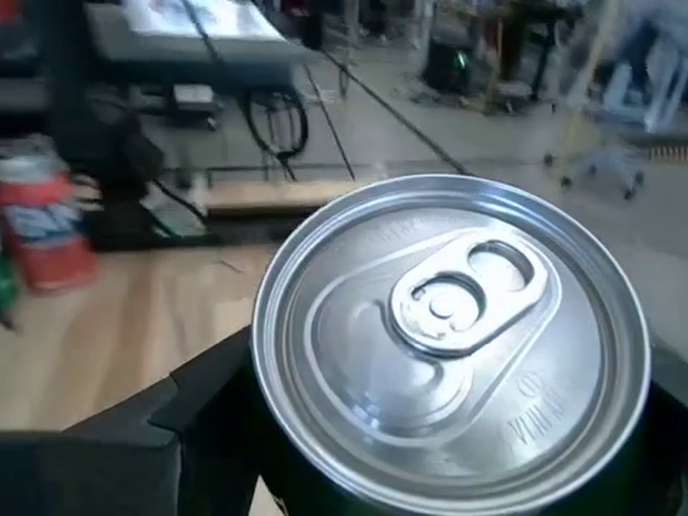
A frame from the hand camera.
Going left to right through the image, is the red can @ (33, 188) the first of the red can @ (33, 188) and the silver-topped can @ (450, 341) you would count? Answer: yes
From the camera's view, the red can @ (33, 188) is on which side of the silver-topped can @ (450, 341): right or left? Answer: left
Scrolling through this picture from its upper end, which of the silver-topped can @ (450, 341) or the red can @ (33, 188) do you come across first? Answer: the red can
